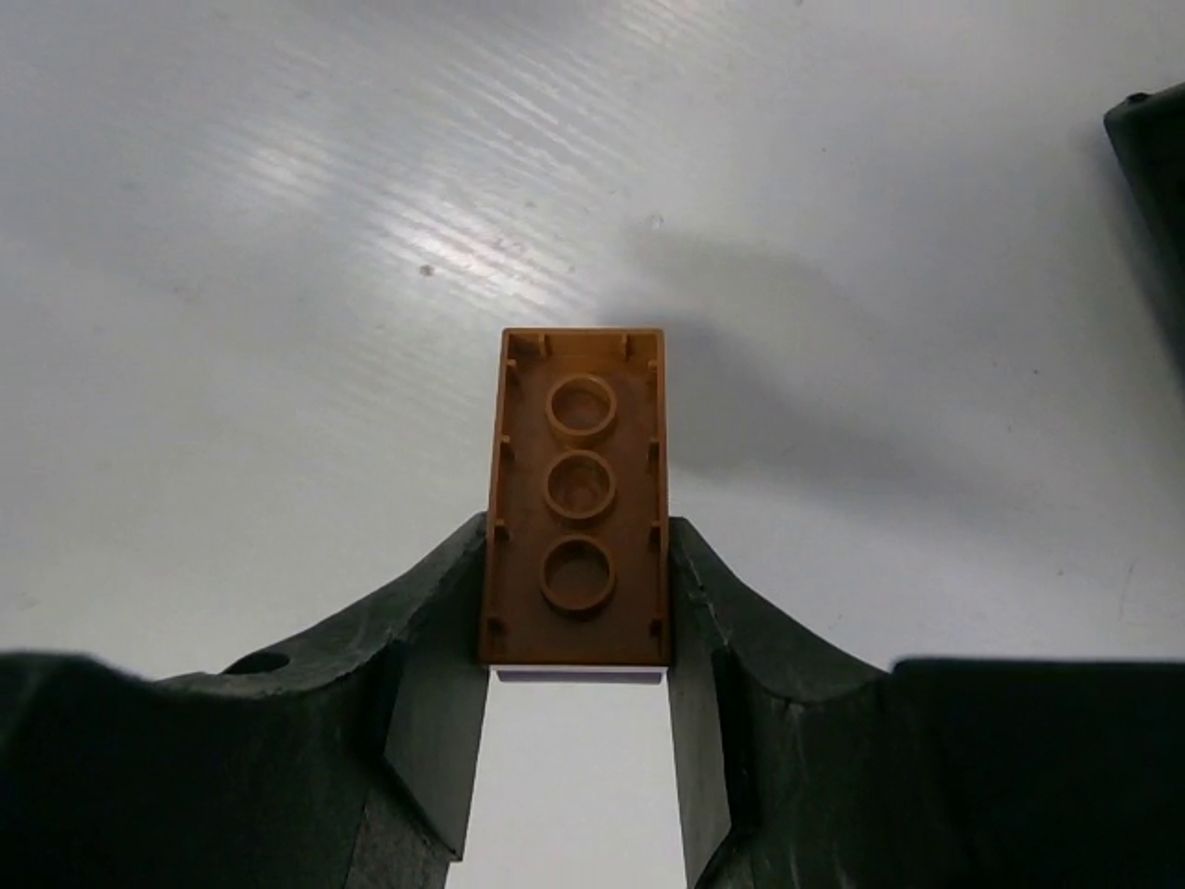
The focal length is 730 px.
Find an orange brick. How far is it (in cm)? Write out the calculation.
Pixel: (578, 480)
Endpoints: (574, 330), (574, 665)
Span in pixels = 665 - 330 = 335 px
Real span ≈ 6.3 cm
Distance = focal length · real span / span in pixels = 730 · 6.3 / 335 = 13.7 cm
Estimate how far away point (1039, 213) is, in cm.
16.1
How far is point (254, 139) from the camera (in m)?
0.184
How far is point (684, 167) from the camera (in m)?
0.170
